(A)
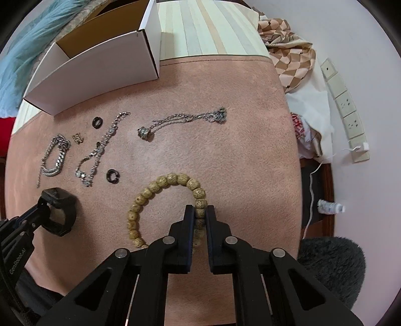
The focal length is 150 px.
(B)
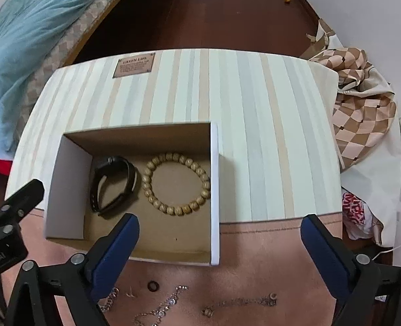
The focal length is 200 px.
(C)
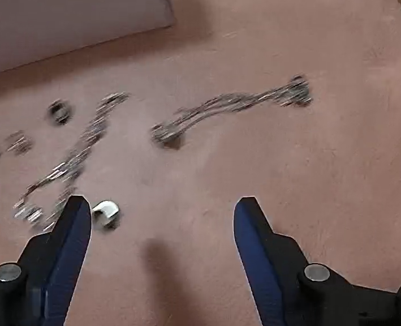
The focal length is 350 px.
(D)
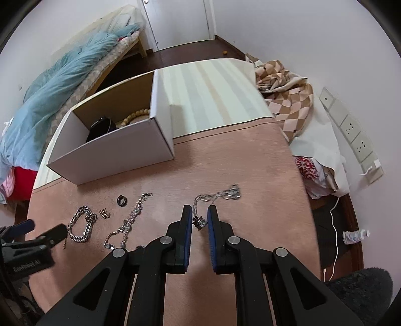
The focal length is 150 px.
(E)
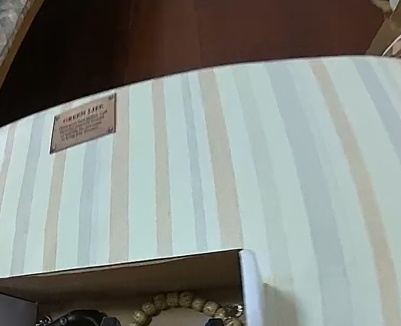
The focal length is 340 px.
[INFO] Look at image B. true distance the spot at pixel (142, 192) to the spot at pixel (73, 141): 107 mm
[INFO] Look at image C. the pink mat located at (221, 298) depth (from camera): 155 mm
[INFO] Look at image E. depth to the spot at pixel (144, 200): 248 mm
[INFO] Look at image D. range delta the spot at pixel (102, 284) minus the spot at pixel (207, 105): -187 mm
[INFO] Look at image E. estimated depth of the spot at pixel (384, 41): 629 mm
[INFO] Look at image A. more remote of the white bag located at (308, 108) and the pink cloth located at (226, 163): the white bag
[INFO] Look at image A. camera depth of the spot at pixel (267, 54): 158 mm
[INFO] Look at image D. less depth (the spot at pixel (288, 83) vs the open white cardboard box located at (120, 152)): the open white cardboard box located at (120, 152)
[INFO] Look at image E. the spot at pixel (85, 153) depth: 291 mm
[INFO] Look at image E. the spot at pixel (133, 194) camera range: 254 mm
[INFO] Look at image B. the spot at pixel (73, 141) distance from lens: 211 mm
